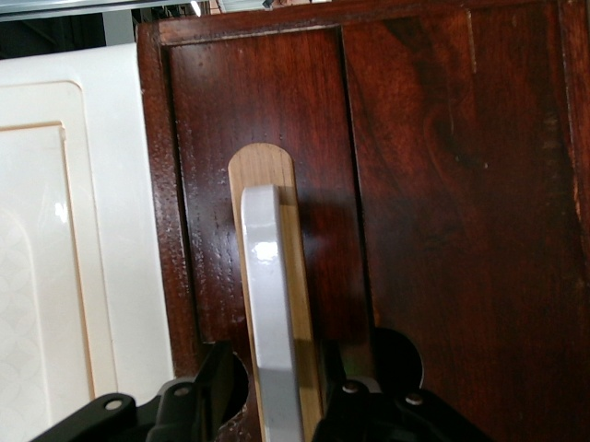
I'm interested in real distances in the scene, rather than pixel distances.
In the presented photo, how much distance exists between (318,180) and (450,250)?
68mm

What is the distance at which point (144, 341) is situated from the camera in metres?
0.17

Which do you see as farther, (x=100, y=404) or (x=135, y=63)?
(x=135, y=63)

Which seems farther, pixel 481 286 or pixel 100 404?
pixel 481 286

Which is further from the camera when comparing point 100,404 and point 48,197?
point 48,197

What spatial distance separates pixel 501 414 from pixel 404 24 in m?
0.18

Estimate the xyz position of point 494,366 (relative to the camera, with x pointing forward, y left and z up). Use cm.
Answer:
(16.4, -9.1, -6.5)

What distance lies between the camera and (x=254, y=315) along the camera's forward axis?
137 mm

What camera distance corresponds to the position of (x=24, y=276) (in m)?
0.17

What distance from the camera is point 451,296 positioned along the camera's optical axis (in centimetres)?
16.4

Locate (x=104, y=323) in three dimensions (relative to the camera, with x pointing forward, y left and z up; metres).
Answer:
(0.172, 0.093, -0.047)

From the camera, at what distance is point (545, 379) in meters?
0.16

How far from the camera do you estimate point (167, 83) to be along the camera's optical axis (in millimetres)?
165

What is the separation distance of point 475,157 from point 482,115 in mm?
19

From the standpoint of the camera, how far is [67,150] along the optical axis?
169 mm

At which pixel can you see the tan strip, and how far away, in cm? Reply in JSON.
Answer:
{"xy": [268, 169], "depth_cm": 16.2}

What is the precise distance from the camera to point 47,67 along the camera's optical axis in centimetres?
16.7

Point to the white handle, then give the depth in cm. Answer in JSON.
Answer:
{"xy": [272, 314], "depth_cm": 13.6}

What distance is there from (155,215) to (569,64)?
0.20 m
